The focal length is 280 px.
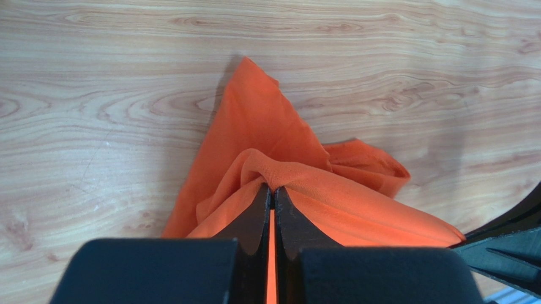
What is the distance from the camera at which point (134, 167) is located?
235 millimetres

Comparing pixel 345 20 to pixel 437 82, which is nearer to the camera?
pixel 345 20

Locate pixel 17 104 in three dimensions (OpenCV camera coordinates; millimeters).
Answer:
(-187, -37, 197)

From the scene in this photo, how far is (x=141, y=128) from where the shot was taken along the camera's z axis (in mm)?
230

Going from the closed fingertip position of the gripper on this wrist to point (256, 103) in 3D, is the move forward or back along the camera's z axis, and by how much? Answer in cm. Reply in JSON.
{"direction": "forward", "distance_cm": 10.4}

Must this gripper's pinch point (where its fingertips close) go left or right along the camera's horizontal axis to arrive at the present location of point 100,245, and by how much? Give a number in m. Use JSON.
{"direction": "left", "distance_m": 0.020}

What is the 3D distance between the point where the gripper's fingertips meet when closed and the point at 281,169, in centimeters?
1.2

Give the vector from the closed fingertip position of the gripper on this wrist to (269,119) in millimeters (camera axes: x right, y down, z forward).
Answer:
(-4, -53, 112)

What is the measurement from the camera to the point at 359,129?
0.312 m

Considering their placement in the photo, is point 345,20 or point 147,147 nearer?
point 147,147

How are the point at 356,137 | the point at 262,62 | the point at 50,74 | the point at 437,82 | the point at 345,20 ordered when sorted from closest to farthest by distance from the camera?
the point at 50,74 < the point at 262,62 < the point at 345,20 < the point at 356,137 < the point at 437,82

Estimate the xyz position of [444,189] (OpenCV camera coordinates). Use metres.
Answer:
(0.242, 0.049, 0.387)

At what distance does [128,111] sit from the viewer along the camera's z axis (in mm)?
224

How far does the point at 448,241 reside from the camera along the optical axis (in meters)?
0.255

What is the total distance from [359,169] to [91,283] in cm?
30.1

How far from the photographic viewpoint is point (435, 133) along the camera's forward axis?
1.173ft

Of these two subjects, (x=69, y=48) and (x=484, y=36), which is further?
(x=484, y=36)

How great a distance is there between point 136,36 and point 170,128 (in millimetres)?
77

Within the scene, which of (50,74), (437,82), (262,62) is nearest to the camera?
(50,74)

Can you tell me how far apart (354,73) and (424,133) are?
135 mm

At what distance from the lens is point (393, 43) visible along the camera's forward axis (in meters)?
0.304

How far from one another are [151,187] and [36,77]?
11.6cm

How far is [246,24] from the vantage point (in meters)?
0.244

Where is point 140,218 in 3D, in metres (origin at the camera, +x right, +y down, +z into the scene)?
(-0.121, 0.058, 0.245)

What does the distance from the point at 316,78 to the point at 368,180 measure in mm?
128

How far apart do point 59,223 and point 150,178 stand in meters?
0.078

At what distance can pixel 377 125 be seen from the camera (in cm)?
32.0
